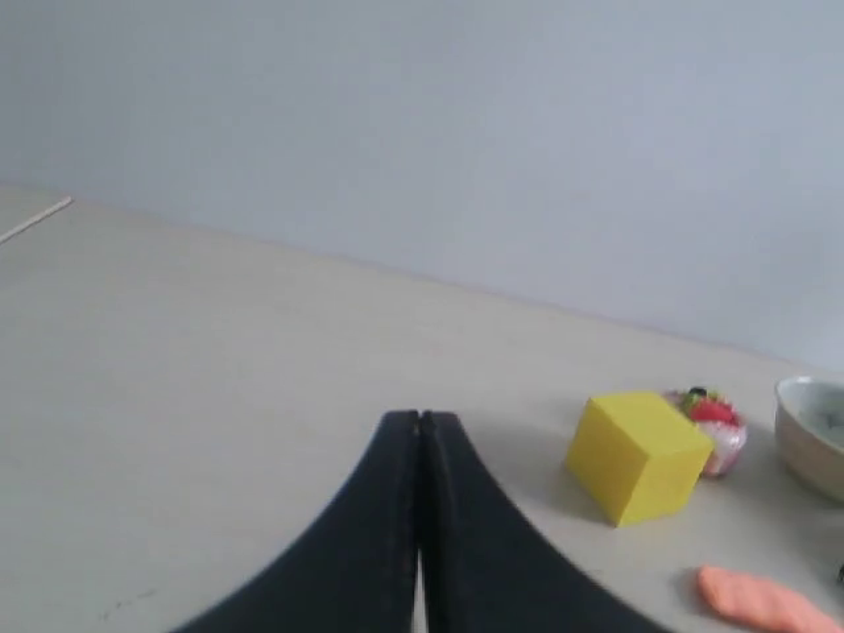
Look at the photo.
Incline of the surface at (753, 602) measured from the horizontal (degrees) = 5
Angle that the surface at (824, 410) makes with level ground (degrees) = 63
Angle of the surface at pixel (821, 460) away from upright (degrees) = 22
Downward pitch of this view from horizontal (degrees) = 28
